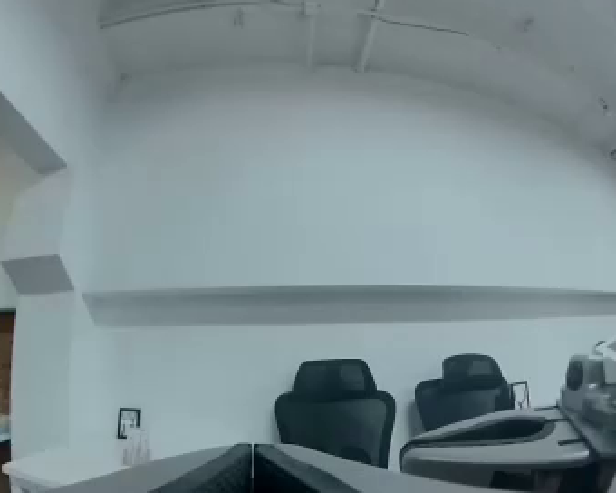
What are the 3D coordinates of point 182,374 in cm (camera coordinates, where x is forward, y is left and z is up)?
(110.2, 58.9, -59.6)

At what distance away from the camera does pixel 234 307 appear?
1.282 m

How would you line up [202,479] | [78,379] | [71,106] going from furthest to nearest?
1. [71,106]
2. [78,379]
3. [202,479]

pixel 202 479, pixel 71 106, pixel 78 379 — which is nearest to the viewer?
pixel 202 479

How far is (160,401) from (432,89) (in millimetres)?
2729

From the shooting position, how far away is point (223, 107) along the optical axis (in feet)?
5.309

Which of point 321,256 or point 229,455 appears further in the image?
point 321,256

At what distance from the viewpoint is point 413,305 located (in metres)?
1.439

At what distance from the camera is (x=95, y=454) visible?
653 mm

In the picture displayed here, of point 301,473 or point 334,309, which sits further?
point 334,309

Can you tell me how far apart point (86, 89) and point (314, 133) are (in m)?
1.391

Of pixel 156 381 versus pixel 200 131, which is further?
pixel 200 131

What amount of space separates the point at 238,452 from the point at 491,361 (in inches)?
60.65

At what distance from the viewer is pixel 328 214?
1.383 meters

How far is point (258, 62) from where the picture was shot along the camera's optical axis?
186.7cm

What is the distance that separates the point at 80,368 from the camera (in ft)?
3.014

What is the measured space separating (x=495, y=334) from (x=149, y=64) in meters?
2.872

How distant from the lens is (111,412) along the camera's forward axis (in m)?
0.950

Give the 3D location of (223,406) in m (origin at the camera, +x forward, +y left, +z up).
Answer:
(1.073, 0.373, -0.736)

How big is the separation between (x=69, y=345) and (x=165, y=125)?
135.1 centimetres

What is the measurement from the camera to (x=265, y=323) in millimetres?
1273

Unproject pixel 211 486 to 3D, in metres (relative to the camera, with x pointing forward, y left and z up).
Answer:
(0.061, 0.028, -0.075)

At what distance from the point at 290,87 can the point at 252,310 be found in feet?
4.772
